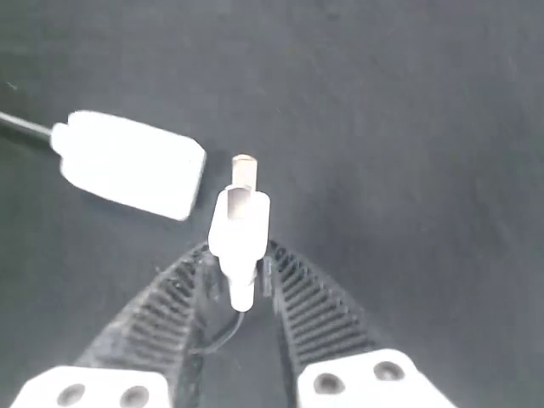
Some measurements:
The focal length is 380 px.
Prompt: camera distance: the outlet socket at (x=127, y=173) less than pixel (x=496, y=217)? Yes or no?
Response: Yes

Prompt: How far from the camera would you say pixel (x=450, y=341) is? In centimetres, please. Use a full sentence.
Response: The range from the camera to pixel (x=450, y=341) is 19.3 cm.

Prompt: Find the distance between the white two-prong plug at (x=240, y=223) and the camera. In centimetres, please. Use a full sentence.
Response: From where the picture was taken, the white two-prong plug at (x=240, y=223) is about 11.6 cm away.

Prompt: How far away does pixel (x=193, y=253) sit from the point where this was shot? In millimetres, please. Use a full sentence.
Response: Measured from the camera, pixel (x=193, y=253) is 118 mm away.

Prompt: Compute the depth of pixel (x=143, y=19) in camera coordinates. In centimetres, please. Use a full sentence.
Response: Looking through the camera, pixel (x=143, y=19) is about 16.6 cm away.

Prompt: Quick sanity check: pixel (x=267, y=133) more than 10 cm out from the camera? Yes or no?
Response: Yes

